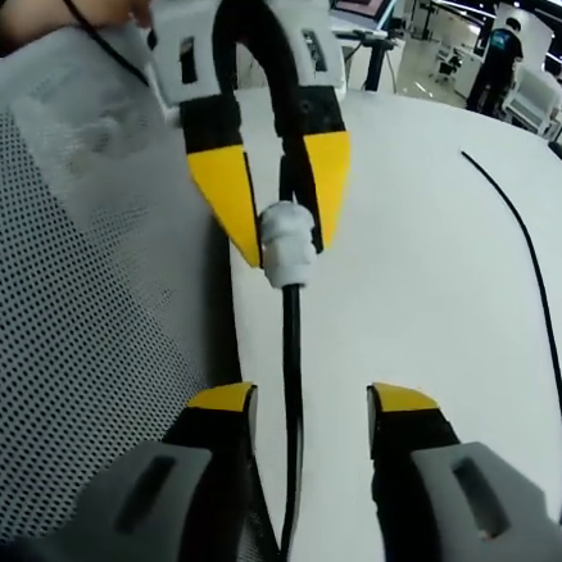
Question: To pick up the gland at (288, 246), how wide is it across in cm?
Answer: 2.0 cm

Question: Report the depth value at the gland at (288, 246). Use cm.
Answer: 10.5 cm

